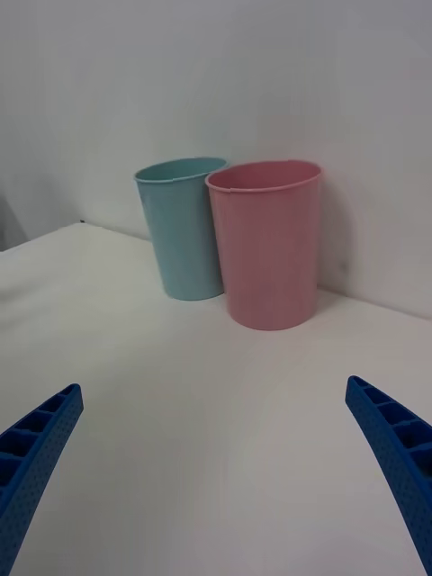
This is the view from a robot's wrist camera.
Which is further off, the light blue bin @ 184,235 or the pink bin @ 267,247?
light blue bin
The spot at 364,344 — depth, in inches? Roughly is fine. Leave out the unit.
19
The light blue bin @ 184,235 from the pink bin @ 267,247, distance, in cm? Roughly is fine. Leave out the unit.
16
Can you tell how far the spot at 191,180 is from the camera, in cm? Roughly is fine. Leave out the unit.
53
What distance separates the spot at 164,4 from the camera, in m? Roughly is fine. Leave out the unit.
0.59
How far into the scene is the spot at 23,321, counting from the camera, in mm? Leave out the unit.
664
